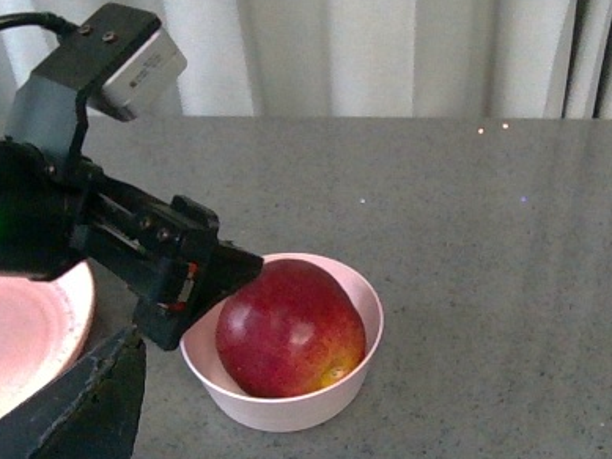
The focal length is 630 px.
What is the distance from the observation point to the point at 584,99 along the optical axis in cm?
65.1

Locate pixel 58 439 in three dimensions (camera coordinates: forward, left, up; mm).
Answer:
(78, 29, -25)

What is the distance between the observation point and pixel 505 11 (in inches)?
24.45

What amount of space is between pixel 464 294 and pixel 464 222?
0.095 m

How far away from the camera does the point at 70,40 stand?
0.263 meters

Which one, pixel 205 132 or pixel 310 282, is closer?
pixel 310 282

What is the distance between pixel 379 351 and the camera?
0.417 meters

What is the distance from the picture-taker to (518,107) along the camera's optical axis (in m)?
0.670

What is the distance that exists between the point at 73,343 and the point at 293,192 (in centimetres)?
24.4

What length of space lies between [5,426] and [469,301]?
1.333 ft

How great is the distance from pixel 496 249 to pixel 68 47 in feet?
1.186

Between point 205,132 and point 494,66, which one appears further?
point 205,132

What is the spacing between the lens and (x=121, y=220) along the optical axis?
0.850ft

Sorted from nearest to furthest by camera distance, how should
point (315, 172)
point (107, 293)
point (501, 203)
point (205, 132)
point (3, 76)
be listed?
1. point (107, 293)
2. point (501, 203)
3. point (315, 172)
4. point (205, 132)
5. point (3, 76)

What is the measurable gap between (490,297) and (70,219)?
30.8cm

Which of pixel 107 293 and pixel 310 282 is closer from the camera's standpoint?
pixel 310 282

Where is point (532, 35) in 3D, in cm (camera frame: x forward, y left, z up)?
(61.3, -23.0, 19.7)

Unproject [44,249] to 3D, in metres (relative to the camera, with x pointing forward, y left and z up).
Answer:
(0.254, 0.102, -0.008)

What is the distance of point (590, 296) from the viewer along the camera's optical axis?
17.74 inches

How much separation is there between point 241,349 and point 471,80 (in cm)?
45.0

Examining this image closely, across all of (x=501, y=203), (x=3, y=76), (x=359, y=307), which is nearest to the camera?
(x=359, y=307)

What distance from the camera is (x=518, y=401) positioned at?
1.237 feet

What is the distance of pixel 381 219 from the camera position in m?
0.545
